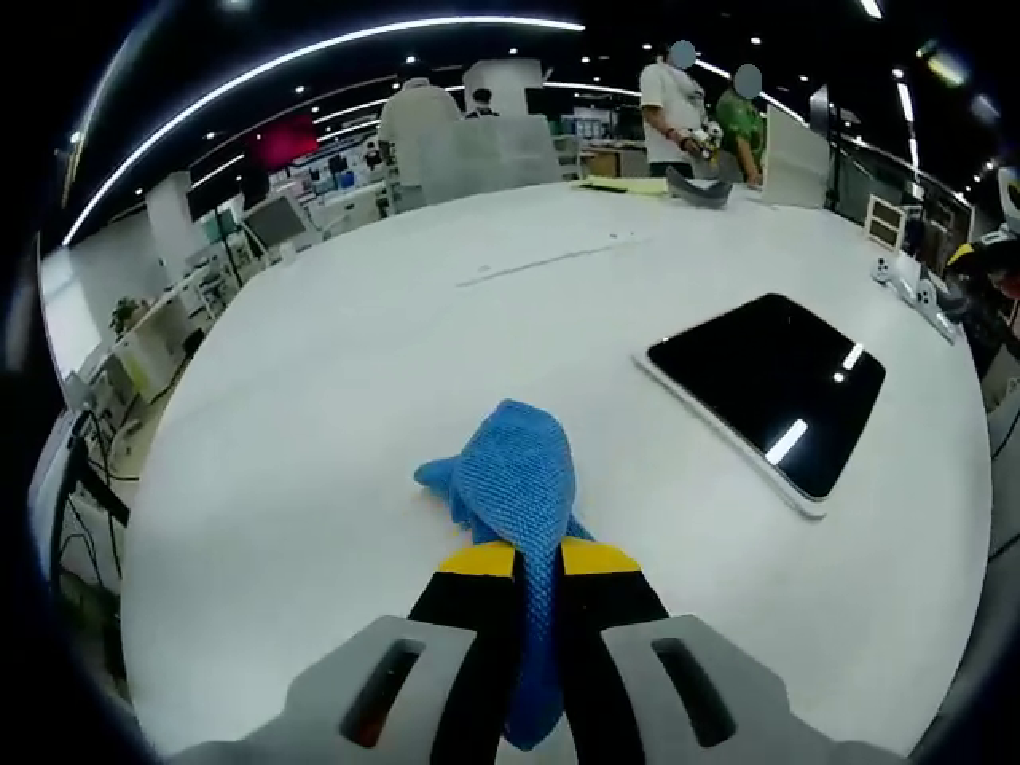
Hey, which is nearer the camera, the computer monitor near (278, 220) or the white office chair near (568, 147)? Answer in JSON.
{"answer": "computer monitor"}
